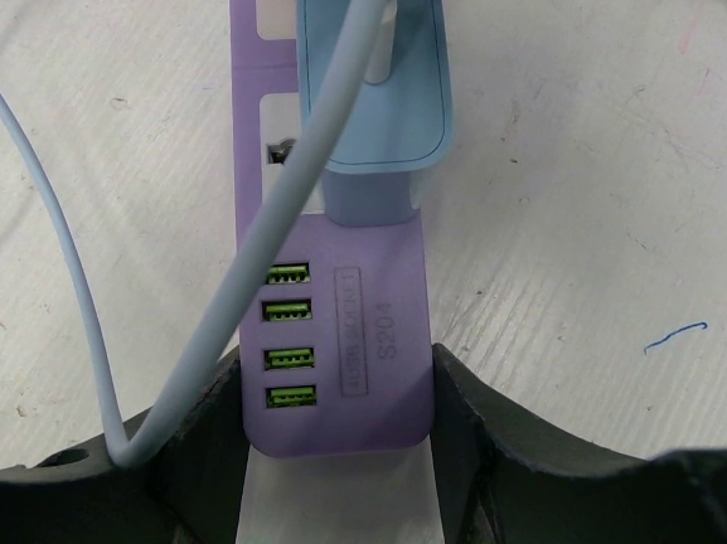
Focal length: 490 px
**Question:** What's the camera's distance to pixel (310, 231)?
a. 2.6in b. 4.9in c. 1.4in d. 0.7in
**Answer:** b. 4.9in

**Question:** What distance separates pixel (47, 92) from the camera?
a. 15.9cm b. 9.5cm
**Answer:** a. 15.9cm

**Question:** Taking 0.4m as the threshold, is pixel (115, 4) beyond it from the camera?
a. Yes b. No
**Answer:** b. No

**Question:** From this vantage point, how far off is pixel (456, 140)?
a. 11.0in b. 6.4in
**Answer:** b. 6.4in

